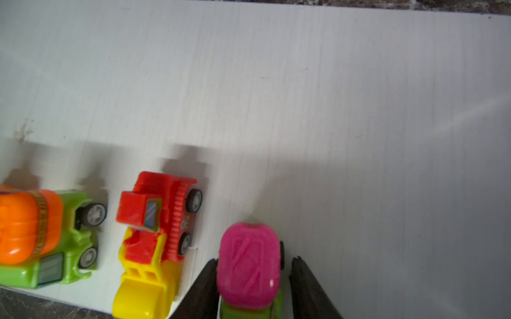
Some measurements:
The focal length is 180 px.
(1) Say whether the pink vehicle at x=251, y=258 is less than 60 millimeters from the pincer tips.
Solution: yep
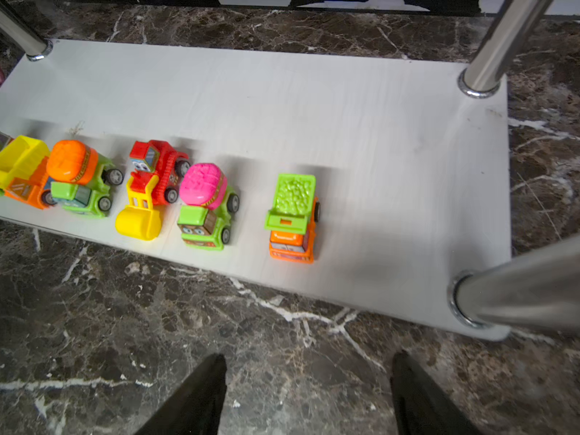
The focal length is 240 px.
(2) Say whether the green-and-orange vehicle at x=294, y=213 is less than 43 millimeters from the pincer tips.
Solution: nope
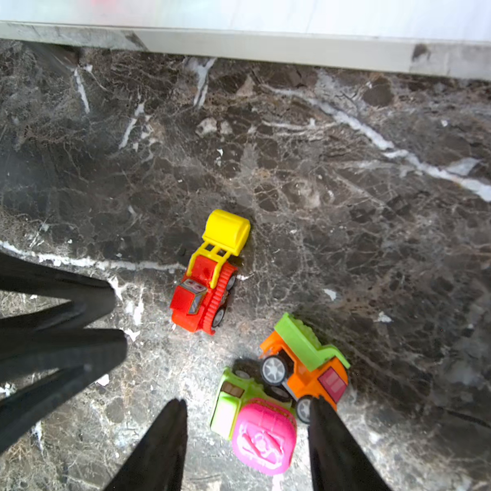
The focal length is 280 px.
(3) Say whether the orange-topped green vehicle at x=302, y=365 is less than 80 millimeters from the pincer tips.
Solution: yep
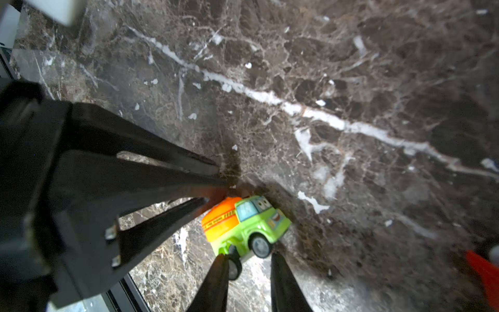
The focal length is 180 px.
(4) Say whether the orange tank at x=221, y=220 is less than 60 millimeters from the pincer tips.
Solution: yep
